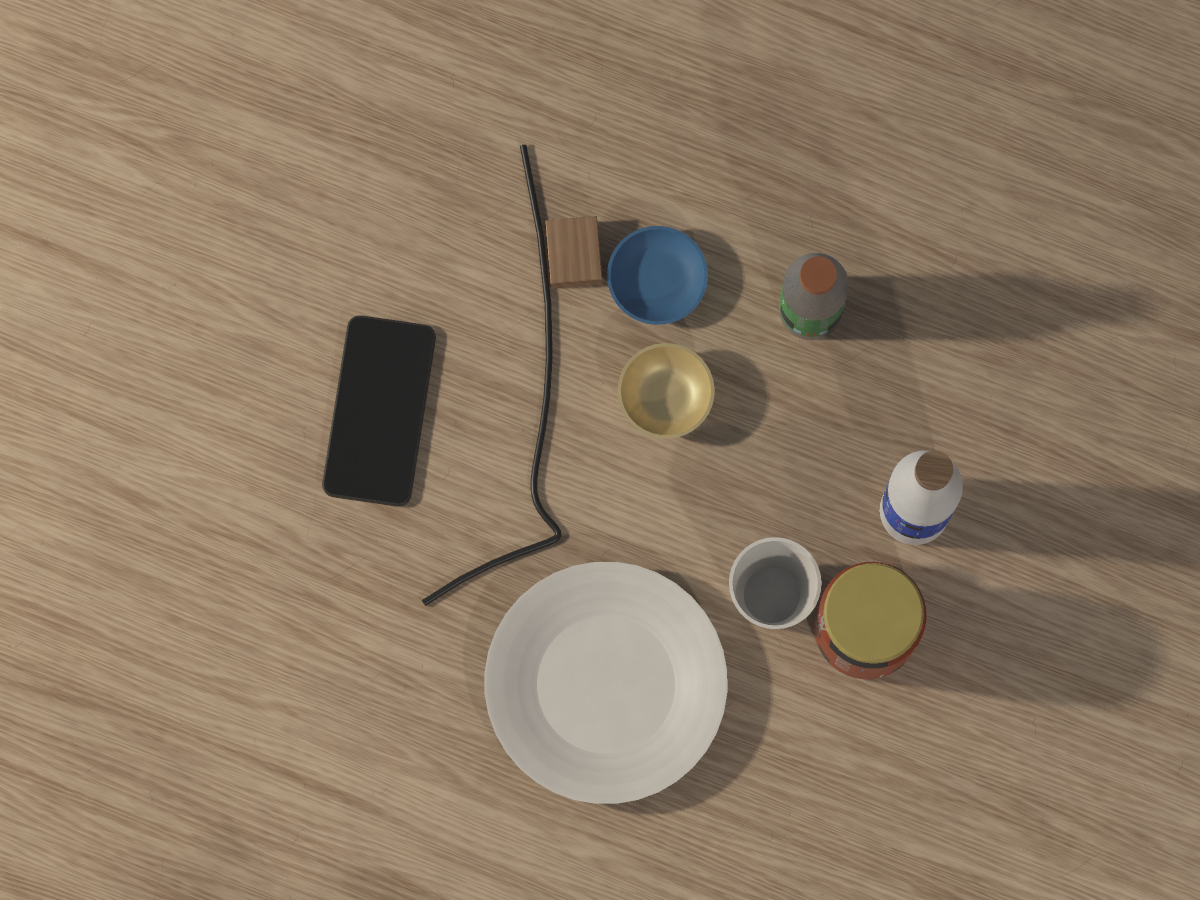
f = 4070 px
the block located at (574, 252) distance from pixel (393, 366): 0.18 meters
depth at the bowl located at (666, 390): 3.50 meters
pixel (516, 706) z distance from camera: 3.45 meters
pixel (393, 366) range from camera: 3.50 meters
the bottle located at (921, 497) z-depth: 3.31 meters
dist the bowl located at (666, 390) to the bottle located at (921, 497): 0.29 meters
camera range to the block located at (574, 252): 3.50 meters
